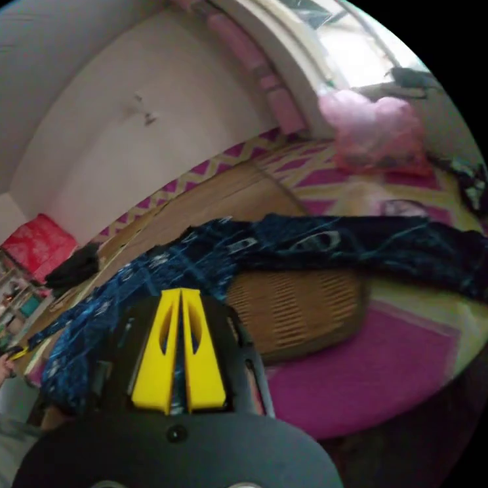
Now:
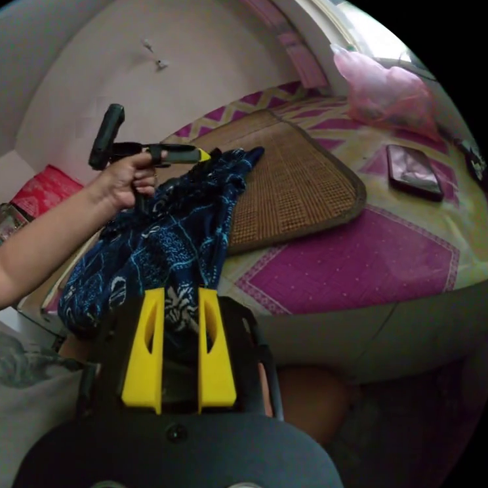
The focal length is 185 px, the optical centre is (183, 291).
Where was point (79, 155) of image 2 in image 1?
[70, 206]
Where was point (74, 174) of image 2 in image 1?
[64, 225]
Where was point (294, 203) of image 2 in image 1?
[292, 304]
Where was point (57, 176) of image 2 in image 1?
[47, 226]
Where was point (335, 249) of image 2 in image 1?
[336, 368]
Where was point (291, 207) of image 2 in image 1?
[288, 310]
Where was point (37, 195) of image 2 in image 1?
[27, 242]
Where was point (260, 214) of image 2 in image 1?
[253, 317]
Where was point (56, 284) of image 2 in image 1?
[41, 351]
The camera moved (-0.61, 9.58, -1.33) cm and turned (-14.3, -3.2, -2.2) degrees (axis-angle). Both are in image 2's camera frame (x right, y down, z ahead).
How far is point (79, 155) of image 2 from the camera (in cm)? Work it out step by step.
Same point in image 1: (70, 206)
Lens distortion: too large to triangulate
Depth by eye ≈ 203.4 cm
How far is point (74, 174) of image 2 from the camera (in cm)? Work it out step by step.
Same point in image 1: (64, 225)
Lens distortion: too large to triangulate
Depth by eye ≈ 235.1 cm
